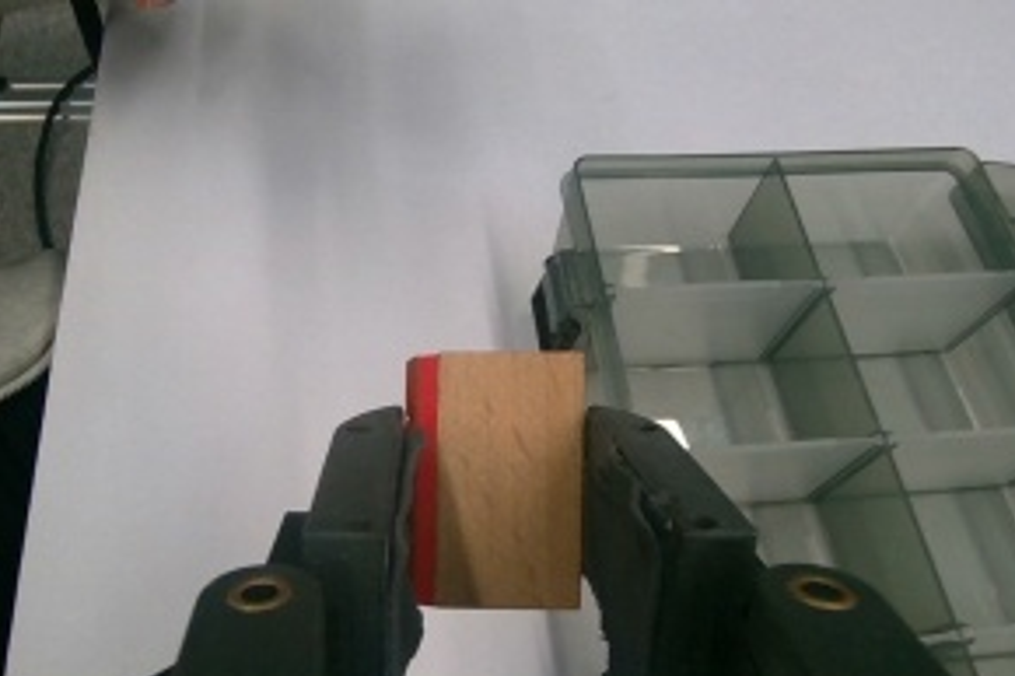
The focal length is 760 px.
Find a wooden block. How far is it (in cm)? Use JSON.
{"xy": [495, 401], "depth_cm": 8.7}
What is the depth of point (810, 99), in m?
0.306
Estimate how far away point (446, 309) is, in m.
0.251
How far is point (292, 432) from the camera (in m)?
0.229
